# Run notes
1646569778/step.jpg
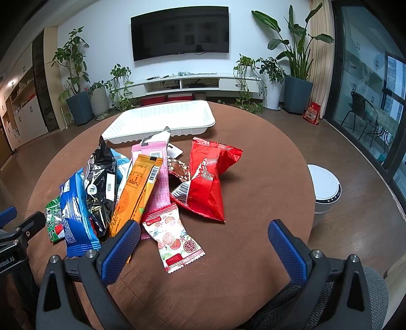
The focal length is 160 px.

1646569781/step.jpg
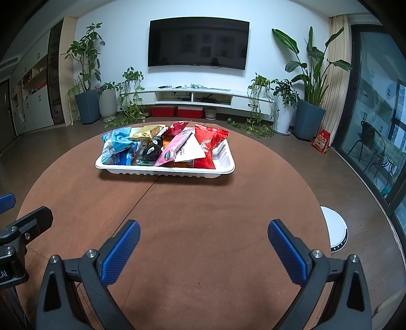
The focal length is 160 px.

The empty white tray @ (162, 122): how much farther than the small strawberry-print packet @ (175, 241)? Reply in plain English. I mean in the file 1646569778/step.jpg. The distance from the camera to the empty white tray @ (162, 122) minus the distance to the small strawberry-print packet @ (175, 241) comes out to 270 mm.
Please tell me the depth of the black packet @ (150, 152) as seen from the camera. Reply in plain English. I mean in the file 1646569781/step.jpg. The camera is separated from the black packet @ (150, 152) by 290 mm.
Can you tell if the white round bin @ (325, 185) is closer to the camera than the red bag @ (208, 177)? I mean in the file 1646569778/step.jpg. no
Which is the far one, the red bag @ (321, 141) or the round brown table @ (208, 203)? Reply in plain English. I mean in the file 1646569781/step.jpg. Between the red bag @ (321, 141) and the round brown table @ (208, 203), the more distant from the lens is the red bag.
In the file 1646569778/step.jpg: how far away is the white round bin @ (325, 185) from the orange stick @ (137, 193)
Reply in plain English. The direct distance between the orange stick @ (137, 193) and the white round bin @ (325, 185) works out to 603 mm.
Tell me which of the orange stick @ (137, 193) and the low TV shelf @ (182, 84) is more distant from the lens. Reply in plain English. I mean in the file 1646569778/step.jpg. Between the orange stick @ (137, 193) and the low TV shelf @ (182, 84), the one lying at greater depth is the low TV shelf.
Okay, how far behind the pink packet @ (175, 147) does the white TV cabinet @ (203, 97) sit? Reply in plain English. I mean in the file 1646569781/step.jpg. The front-to-back separation from the pink packet @ (175, 147) back to the white TV cabinet @ (203, 97) is 1888 mm.
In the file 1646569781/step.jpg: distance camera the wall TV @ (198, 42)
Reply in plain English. The z-distance from the camera to the wall TV @ (198, 42) is 1747 mm.
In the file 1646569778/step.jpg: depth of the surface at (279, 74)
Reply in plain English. The estimated depth of the surface at (279, 74) from the camera is 1938 mm.
